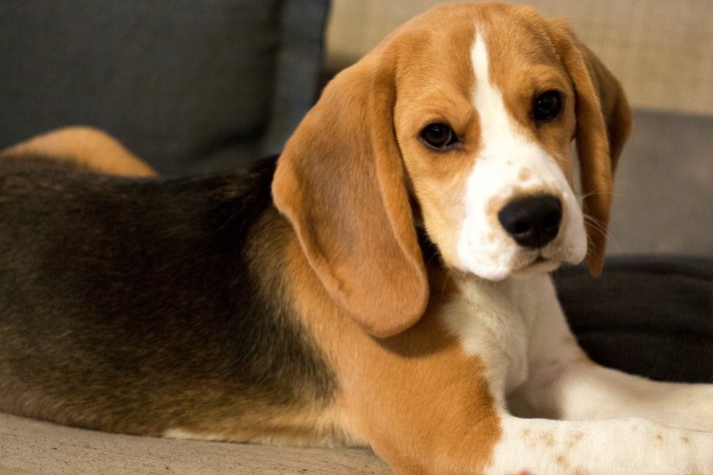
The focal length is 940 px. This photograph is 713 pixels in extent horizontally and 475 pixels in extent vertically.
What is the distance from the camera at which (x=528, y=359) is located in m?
2.40

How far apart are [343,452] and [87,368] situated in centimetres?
65

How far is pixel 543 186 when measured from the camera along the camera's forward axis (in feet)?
6.01

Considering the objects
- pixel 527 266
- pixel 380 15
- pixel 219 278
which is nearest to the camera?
pixel 527 266

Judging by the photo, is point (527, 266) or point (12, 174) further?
point (12, 174)

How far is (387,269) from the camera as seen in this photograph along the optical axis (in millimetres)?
1979

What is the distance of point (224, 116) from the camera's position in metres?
3.32

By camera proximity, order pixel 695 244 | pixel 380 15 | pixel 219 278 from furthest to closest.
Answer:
pixel 380 15 > pixel 695 244 > pixel 219 278

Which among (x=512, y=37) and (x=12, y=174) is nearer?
(x=512, y=37)

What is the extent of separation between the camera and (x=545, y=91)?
203 centimetres

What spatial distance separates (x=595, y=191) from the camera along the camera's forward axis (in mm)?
2149

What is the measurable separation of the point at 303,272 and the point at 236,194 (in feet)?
0.96

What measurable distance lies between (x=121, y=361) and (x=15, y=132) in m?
1.42

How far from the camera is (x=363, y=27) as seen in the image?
3781mm

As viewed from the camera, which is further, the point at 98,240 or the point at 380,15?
the point at 380,15

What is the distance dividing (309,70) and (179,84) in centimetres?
46

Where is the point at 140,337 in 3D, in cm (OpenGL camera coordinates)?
(-52, -24, -225)

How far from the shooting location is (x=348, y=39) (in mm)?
3796

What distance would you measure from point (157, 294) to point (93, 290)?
0.53 ft

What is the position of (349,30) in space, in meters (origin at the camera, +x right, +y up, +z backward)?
(-0.03, 0.84, -3.80)

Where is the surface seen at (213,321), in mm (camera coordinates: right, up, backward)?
(-342, -200, -2244)

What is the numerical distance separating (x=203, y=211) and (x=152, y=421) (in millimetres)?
523

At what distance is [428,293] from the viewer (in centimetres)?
198
